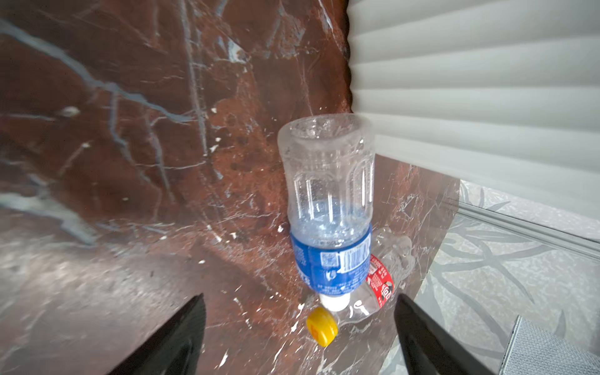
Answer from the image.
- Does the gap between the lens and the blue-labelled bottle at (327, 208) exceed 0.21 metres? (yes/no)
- No
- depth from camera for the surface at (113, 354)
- Around 12.1 centimetres
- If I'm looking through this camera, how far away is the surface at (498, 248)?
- Around 64.0 centimetres
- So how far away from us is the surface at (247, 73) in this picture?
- Around 12.8 centimetres
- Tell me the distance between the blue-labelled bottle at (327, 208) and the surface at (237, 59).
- Around 9.7 centimetres
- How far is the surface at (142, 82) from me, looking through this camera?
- Around 9.8 centimetres
